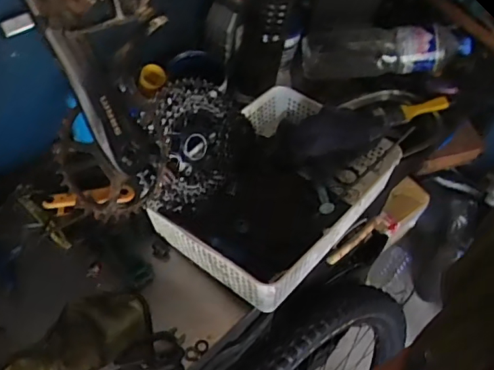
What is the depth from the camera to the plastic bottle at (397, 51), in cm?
96.0
